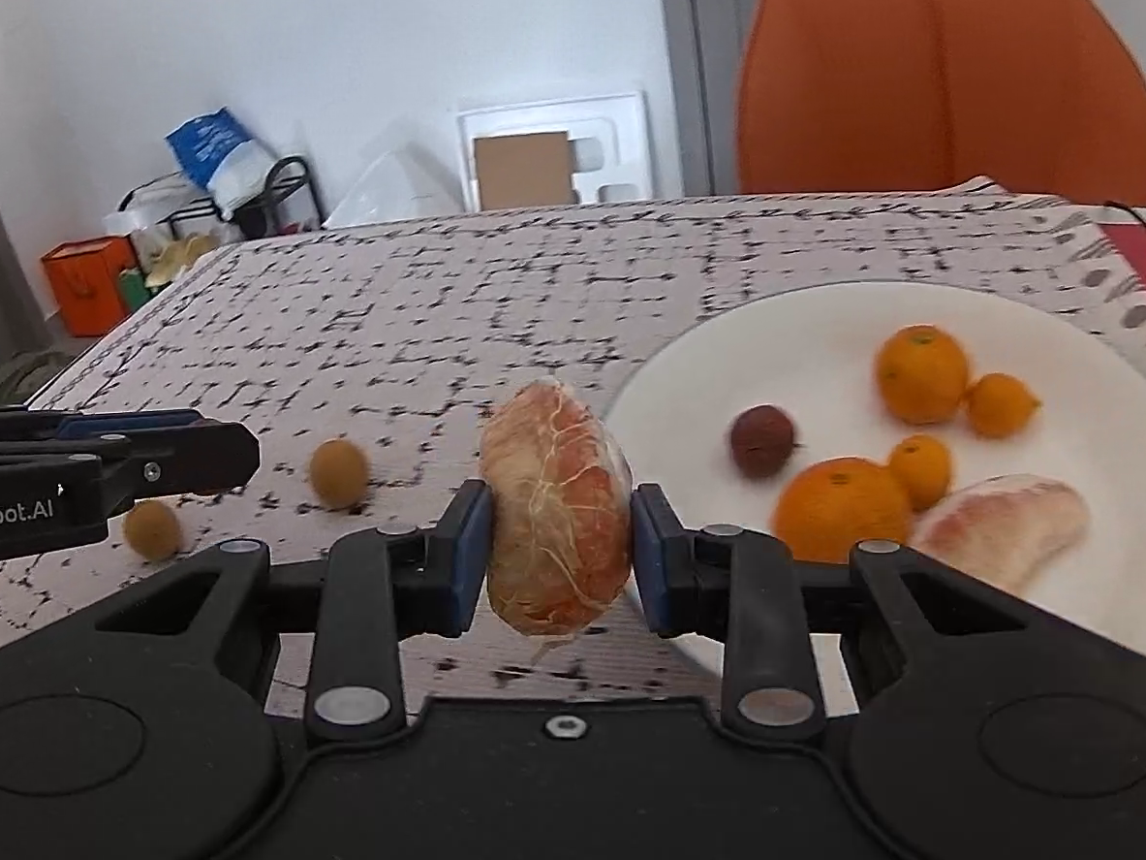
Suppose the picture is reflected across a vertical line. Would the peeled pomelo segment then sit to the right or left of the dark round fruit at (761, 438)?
Right
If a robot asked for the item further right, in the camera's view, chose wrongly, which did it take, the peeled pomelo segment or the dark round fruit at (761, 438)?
The peeled pomelo segment
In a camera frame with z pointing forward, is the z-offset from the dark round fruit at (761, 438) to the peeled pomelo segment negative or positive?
Negative
